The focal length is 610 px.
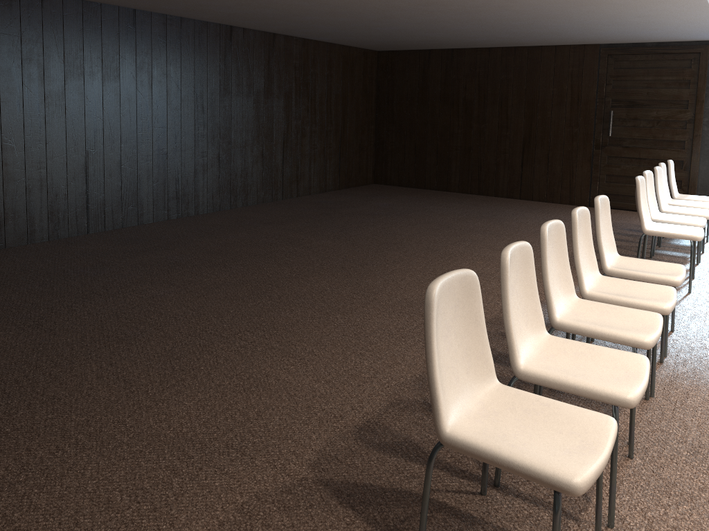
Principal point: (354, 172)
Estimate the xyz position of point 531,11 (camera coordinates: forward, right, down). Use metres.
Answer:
(6.23, 1.82, -1.65)

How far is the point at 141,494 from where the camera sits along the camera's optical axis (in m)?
2.24

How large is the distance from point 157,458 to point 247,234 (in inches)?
168

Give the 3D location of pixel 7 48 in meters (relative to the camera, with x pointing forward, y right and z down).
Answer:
(5.68, -3.24, -1.15)

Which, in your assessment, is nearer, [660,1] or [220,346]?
[220,346]

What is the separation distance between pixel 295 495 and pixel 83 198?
505 cm

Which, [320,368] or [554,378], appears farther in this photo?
[320,368]

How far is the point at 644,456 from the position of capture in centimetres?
257

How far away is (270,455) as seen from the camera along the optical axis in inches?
98.6

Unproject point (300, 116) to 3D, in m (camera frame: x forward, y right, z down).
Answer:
(9.38, -0.84, -0.86)

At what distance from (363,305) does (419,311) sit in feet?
1.33

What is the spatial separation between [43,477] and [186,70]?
18.9 ft

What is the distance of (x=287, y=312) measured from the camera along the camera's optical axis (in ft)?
13.9

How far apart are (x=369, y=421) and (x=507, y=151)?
7662 mm

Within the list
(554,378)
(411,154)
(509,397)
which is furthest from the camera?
(411,154)

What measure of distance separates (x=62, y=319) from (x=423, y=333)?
7.74 feet

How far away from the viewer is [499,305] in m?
4.51

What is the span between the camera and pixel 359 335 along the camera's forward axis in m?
3.84

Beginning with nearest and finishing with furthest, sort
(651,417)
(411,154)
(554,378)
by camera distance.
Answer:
(554,378)
(651,417)
(411,154)

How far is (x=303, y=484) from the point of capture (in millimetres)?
2323

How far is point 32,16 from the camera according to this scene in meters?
5.84

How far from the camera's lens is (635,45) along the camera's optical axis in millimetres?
8761

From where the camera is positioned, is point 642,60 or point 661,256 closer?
point 661,256
